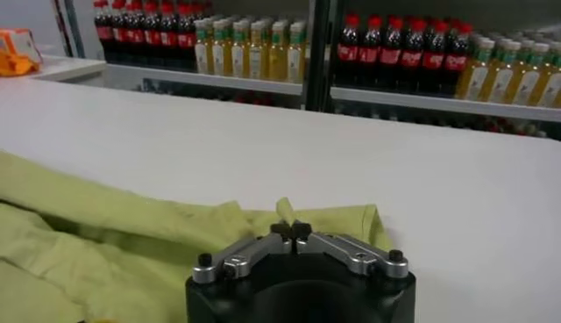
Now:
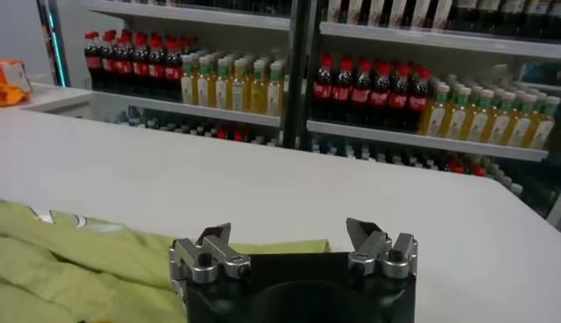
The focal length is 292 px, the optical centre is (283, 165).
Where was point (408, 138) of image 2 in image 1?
[444, 103]
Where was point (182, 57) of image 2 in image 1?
[195, 22]
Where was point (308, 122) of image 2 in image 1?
[332, 89]
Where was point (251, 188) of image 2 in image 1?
[274, 152]
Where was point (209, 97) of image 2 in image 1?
[225, 65]
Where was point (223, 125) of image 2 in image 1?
[241, 95]
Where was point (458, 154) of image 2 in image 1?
[498, 120]
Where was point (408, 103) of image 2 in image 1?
[445, 62]
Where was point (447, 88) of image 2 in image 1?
[492, 43]
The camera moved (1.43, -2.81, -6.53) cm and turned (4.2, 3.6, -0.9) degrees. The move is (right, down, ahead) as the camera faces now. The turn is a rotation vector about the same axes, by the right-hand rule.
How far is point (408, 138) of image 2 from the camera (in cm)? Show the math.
Match in image 1: (444, 103)
Lens distortion: small
Without the rotation = (444, 103) rotated by (-4.2, -3.6, 0.9) degrees = (420, 129)
Disparity in x = 420 − 408 = 12 px
Pixels from centre = 420 − 283 = 137 px
Depth = (focal length × move right − pixels from centre × move ahead) ÷ disparity = (292 × 1.43 − 137 × (-6.53)) ÷ 12 = (417.56 − (-894.61)) ÷ 12 = 1312.17 ÷ 12 = 109.3 cm
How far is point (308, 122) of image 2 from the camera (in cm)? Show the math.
Match in image 1: (332, 89)
Lens distortion: small
Without the rotation = (332, 89) rotated by (-4.2, -3.6, 0.9) degrees = (314, 113)
Disparity in y = 113 − 122 = -9 px, too small to triangulate
Depth ≈ 112.3 cm
